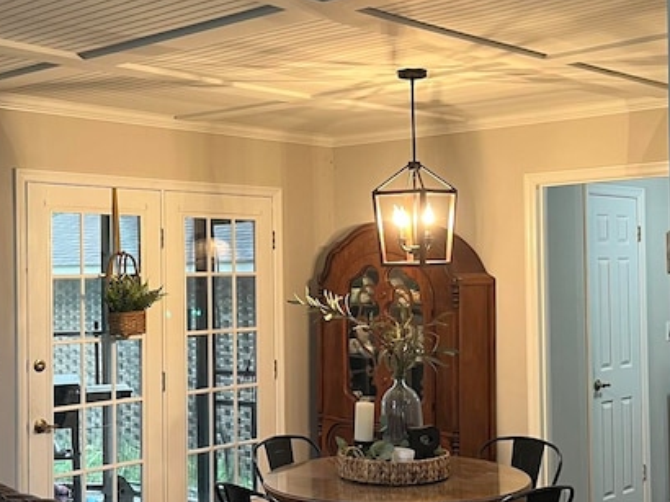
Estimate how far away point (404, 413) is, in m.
4.50
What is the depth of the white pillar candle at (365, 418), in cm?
457.0
